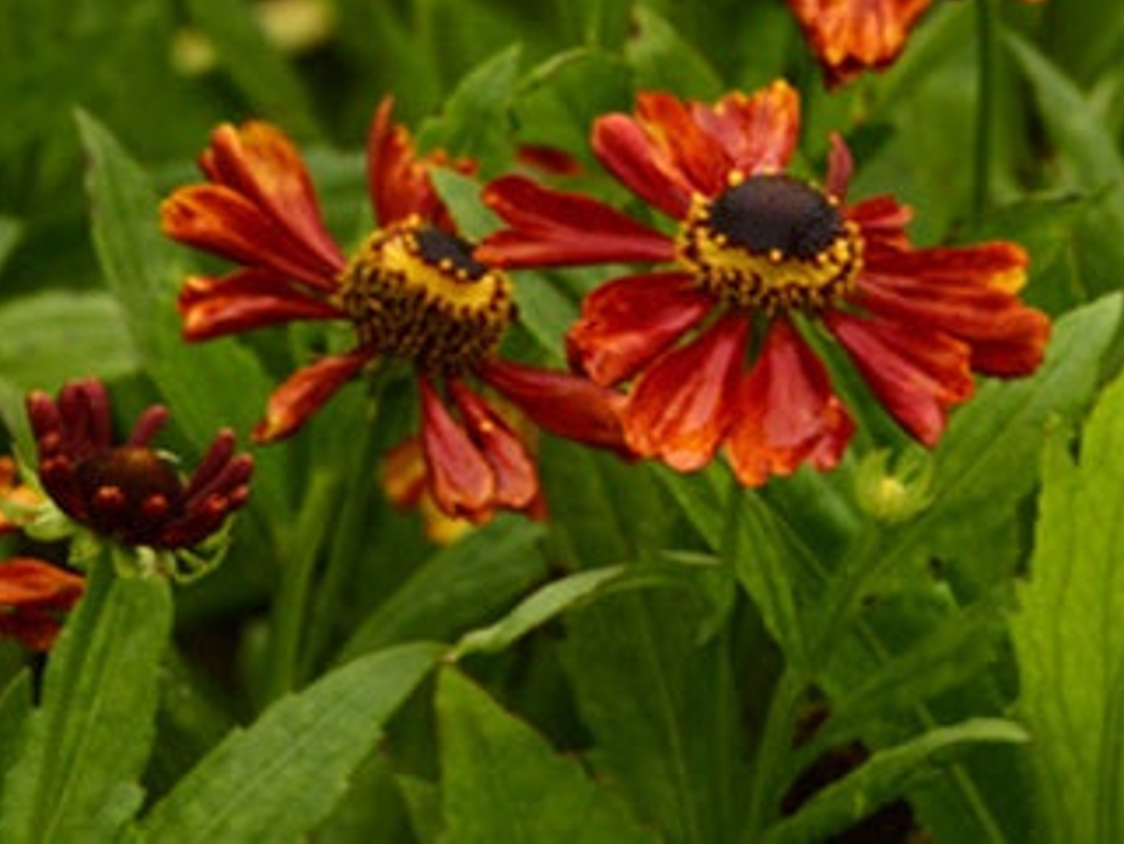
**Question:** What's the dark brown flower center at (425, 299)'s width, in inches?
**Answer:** 0.7

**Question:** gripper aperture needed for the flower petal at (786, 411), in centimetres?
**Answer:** 1.1

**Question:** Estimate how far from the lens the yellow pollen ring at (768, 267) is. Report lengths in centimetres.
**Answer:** 51.9

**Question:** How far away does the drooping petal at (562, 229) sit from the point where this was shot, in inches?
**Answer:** 20.7

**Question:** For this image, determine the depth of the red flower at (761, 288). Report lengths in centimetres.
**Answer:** 51.8

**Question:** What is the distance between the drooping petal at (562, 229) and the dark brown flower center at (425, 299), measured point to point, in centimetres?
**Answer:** 2.0

